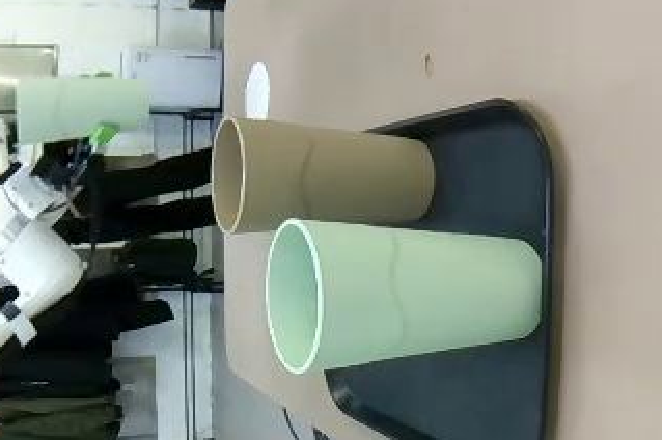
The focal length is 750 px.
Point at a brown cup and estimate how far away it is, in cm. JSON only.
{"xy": [324, 171], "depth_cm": 52.4}
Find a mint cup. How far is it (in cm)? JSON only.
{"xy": [407, 293], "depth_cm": 40.7}
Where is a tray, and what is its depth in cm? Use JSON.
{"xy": [490, 416], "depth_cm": 51.9}
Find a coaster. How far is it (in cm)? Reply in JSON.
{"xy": [258, 84], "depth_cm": 94.7}
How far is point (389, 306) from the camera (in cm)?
40.3
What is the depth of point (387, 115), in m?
0.636
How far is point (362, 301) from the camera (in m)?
0.394
